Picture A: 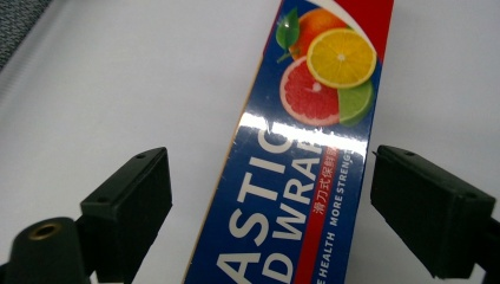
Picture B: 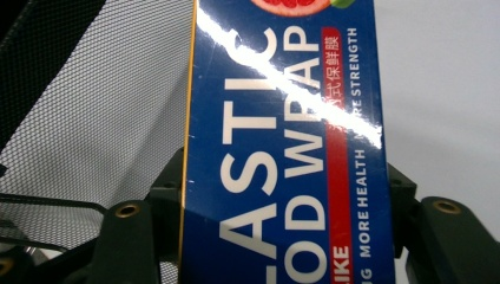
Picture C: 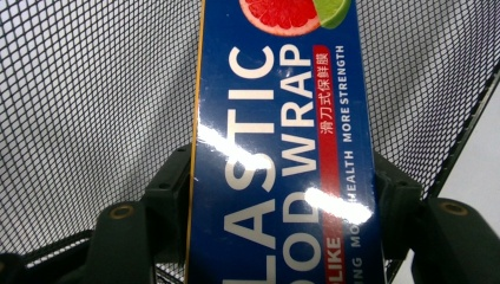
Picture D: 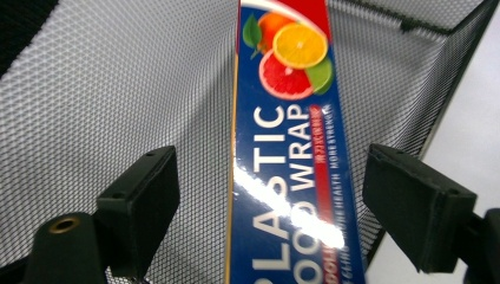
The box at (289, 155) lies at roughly 113 mm from the camera.
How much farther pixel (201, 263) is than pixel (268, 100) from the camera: 85 mm.
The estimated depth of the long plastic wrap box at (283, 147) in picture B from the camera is 70 mm.
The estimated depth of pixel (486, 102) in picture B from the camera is 225 mm.
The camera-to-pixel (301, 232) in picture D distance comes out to 100 mm.
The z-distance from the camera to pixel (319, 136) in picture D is 116 mm.
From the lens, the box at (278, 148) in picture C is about 79 mm away.
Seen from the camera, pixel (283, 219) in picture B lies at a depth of 67 mm.
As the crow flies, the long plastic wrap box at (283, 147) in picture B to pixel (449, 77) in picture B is 254 mm.
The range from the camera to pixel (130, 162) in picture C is 204 mm.
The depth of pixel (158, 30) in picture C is 201 mm.
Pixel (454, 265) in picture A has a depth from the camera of 64 mm.
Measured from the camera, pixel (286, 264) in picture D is 96 mm away.
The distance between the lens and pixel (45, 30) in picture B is 204 mm.
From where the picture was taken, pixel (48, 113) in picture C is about 215 mm away.
